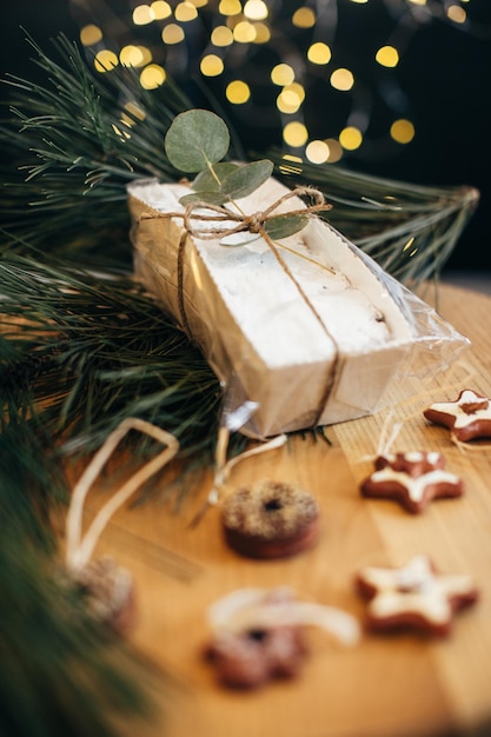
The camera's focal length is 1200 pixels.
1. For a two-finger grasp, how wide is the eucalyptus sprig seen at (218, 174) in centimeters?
4.9
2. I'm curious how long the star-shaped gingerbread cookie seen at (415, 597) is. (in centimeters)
5.3
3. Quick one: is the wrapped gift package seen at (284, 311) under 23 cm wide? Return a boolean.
True
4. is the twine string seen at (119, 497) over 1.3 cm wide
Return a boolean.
True
